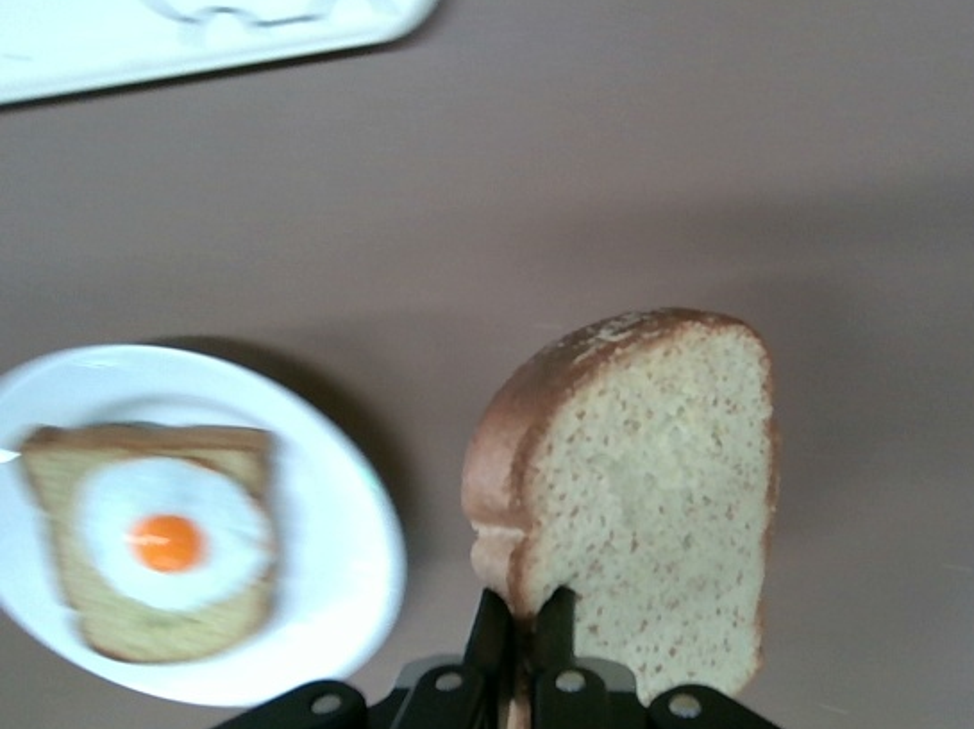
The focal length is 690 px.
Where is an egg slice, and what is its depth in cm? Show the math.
Pixel: (161, 538)
Edge pixels: (81, 535), (272, 535)
Size in pixels = 272 - 81 = 191 px
Actual size ≈ 9.5 cm
Distance = focal length · actual size / size in pixels = 690 · 9.5 / 191 = 34.3 cm
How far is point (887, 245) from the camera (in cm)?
33.3
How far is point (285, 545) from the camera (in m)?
0.382
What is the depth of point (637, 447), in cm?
15.4
